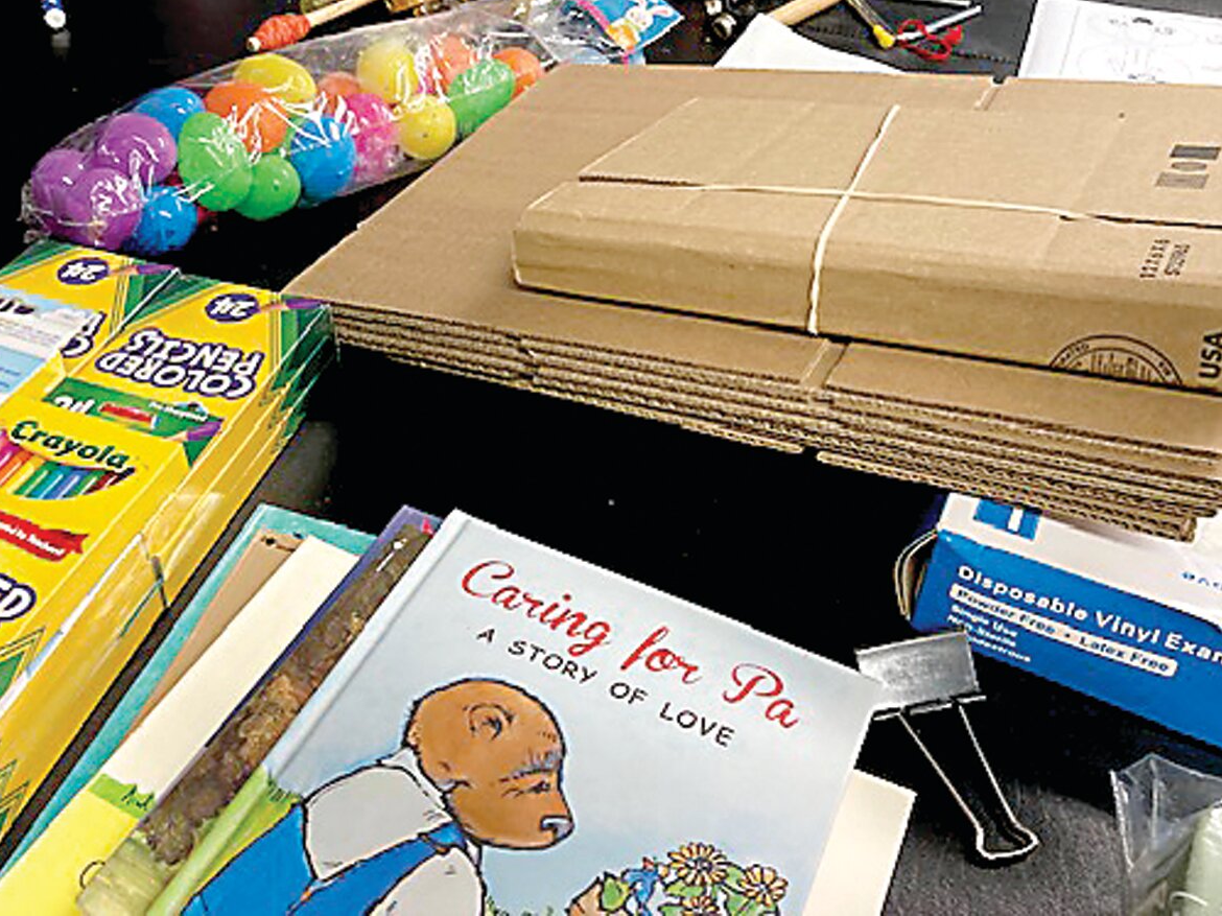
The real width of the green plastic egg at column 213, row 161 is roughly 36 mm.
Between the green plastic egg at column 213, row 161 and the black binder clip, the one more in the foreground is the black binder clip.
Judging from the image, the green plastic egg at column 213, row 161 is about 53 mm long.
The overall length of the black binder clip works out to 102 mm.
